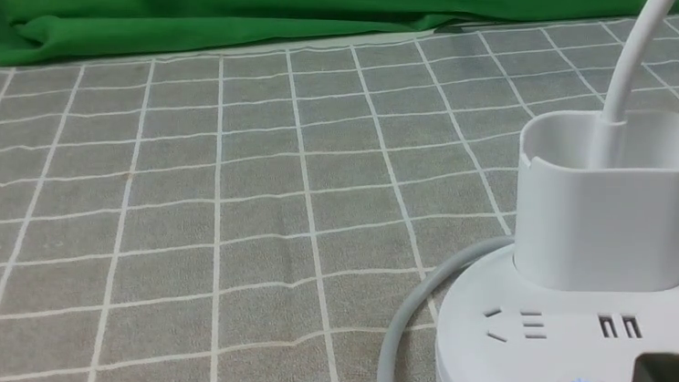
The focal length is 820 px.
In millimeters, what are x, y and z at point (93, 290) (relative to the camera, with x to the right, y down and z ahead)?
(-109, 44, 375)

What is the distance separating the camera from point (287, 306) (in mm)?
355

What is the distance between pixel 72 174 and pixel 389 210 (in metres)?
0.178

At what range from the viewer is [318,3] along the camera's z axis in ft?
2.017

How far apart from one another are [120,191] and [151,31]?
18.5cm

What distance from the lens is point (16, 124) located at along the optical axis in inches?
20.29

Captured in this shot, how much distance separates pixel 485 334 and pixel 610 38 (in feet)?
1.156

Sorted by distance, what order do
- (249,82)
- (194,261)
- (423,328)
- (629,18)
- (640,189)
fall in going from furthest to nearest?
(629,18) → (249,82) → (194,261) → (423,328) → (640,189)

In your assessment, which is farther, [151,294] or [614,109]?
[151,294]

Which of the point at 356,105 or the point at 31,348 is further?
the point at 356,105

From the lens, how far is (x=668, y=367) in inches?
4.17

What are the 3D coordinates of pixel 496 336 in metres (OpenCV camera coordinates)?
(0.056, 0.052, 0.291)

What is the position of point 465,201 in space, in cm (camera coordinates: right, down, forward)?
(6.4, 0.5, 41.5)

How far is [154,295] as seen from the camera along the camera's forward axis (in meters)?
0.369

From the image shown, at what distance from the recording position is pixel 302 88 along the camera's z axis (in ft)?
1.765

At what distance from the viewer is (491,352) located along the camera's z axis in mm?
285

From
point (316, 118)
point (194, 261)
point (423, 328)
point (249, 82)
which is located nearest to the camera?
point (423, 328)

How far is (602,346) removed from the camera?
285mm

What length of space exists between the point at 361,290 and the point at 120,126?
0.220 meters

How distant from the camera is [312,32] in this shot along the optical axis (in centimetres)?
60.9

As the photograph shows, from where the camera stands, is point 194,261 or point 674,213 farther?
point 194,261

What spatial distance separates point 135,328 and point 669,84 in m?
0.354

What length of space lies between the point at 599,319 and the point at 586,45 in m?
0.319
